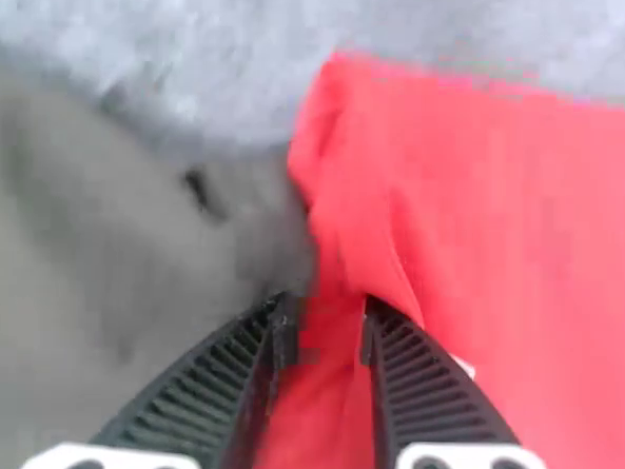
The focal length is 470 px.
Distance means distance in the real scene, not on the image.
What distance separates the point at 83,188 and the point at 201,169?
0.031 m

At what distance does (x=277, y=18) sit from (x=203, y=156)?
0.047 m

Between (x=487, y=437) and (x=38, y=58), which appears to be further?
(x=38, y=58)

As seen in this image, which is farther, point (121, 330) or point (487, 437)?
point (121, 330)

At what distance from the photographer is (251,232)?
140 millimetres

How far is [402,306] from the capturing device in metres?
0.131

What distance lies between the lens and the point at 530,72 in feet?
0.544

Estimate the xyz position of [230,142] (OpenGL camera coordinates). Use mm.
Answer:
(-24, 27, -142)

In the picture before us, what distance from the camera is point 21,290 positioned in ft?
0.421

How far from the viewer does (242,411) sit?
9.5 centimetres

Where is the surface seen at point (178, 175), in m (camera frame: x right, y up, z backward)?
(-0.038, 0.017, -0.138)

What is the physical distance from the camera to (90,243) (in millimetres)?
132

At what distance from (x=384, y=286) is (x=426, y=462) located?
0.197 ft

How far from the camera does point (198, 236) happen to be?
0.448 ft

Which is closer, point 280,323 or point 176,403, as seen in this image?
point 176,403

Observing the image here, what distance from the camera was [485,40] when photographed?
161 millimetres

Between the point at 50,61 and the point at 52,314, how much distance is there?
0.068 m

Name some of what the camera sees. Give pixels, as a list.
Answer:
- red cloth shirt (489, 209)
